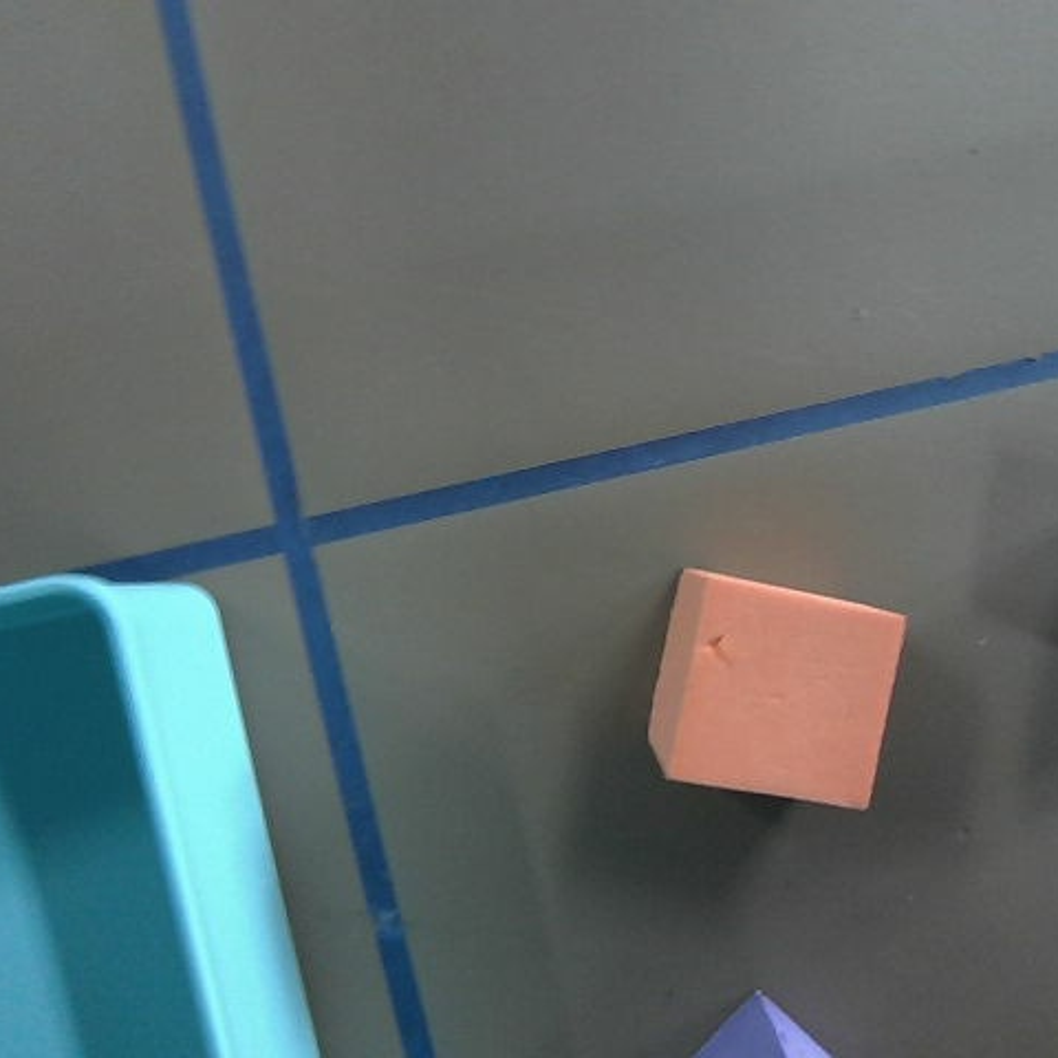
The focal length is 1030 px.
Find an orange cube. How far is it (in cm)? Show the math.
Position in the image: (772, 695)
Edge pixels: (754, 789), (794, 592)
Apparent size = √((794 - 754)² + (789 - 592)²) = 201 px
Physical size ≈ 6.0 cm
Distance from the camera = focal length · physical size / apparent size = 1030 · 6.0 / 201 = 30.7 cm
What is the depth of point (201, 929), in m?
0.251
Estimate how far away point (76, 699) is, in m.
0.334
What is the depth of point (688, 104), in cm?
35.4
